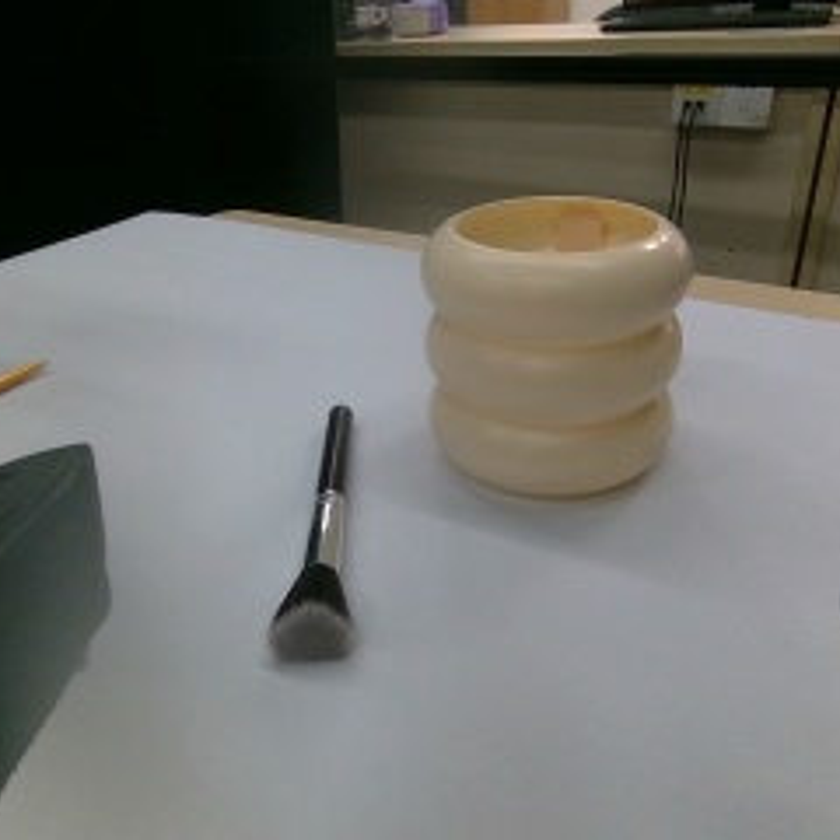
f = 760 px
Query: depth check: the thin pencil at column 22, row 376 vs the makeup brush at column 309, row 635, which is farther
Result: The thin pencil.
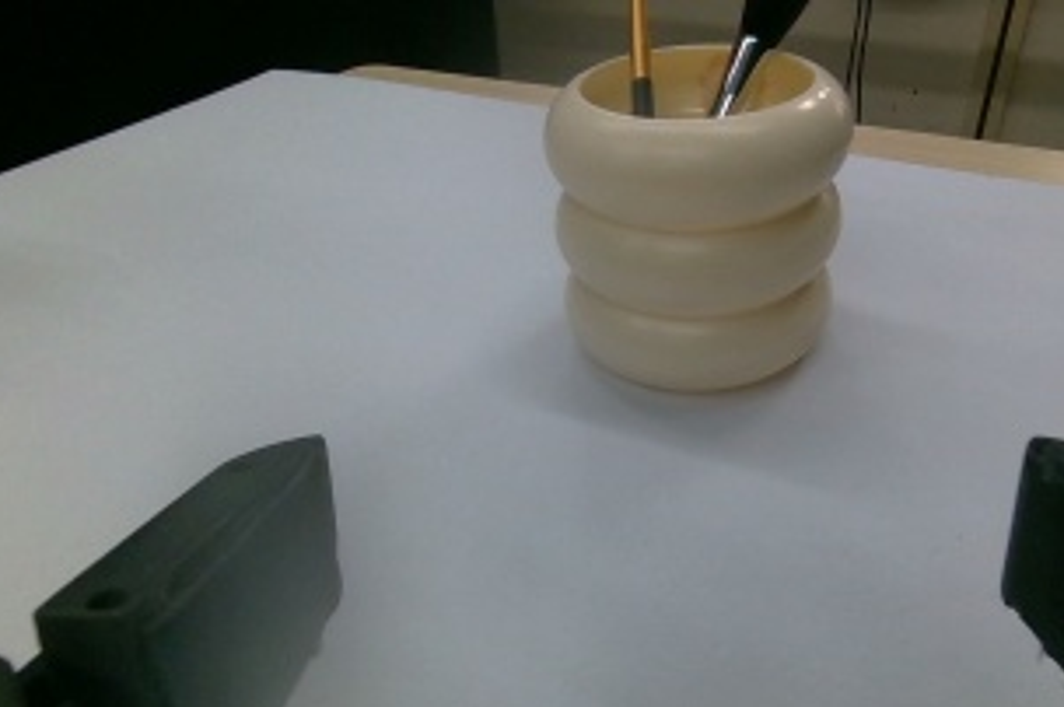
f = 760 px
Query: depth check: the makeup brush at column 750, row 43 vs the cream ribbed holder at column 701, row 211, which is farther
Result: The makeup brush.
